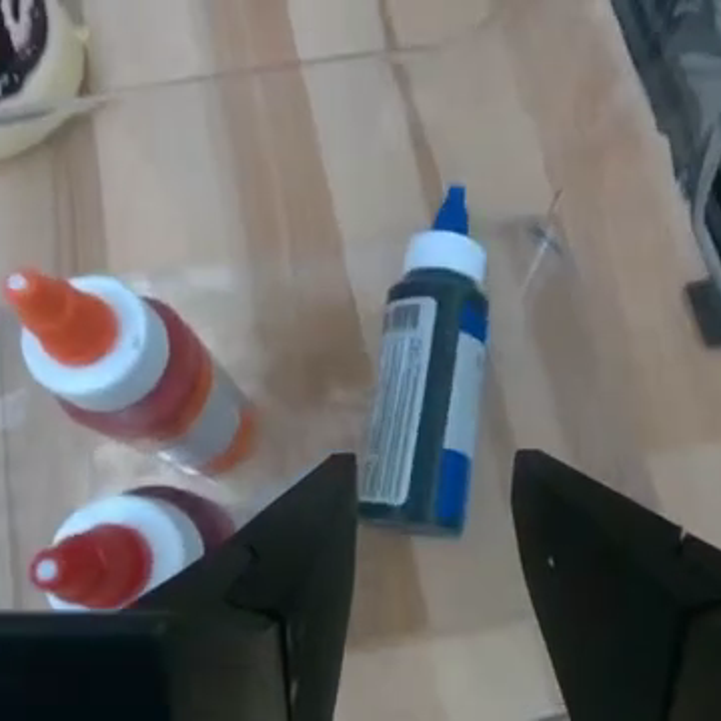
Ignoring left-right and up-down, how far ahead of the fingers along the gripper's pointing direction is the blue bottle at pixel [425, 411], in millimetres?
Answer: 79 mm
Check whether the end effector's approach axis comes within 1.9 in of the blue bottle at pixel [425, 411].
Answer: yes
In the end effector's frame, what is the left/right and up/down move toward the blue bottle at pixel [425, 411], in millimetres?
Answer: 2 mm right, 22 mm down
